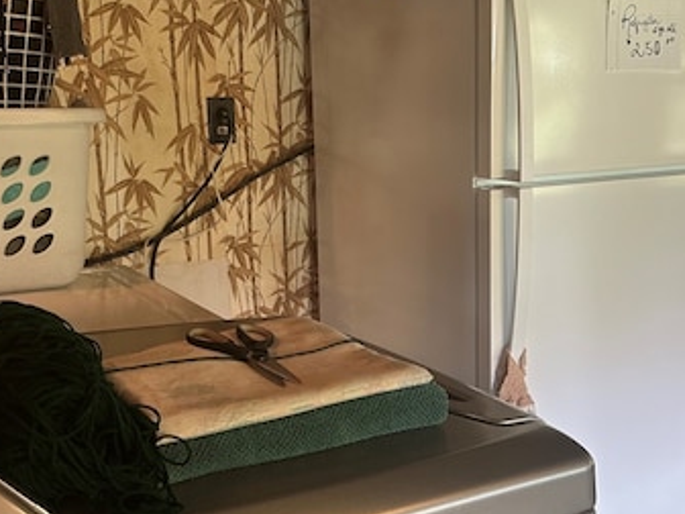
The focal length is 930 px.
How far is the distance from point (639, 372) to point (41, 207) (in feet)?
3.97

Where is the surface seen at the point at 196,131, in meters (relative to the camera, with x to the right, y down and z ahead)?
(-0.34, -0.29, 2.20)

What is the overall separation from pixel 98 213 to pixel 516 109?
99 centimetres

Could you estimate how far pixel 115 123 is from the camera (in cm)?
211

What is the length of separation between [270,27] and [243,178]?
14.4 inches

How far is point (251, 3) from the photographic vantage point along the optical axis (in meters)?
2.21

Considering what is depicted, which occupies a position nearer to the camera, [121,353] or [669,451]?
[121,353]

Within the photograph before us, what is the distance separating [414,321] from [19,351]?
1.19 metres

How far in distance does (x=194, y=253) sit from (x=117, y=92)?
16.1 inches

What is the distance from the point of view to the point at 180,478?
804 mm

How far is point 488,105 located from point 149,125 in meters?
0.86

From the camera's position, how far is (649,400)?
1.93 m

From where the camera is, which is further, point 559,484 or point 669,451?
point 669,451

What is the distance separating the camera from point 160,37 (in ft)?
6.98

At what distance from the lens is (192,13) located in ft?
7.06

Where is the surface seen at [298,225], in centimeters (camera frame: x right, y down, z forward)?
(-11, -8, 236)

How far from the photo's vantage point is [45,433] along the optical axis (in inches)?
30.2

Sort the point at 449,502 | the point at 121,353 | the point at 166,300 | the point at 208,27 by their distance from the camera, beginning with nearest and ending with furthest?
the point at 449,502
the point at 121,353
the point at 166,300
the point at 208,27

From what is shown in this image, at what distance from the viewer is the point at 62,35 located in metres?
1.46

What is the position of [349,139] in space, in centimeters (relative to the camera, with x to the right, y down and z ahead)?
(2, -27, 213)

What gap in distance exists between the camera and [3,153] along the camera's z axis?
1425 millimetres

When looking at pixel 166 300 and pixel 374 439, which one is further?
pixel 166 300

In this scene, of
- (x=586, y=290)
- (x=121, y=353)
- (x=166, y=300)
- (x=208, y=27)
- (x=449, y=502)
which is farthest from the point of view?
(x=208, y=27)
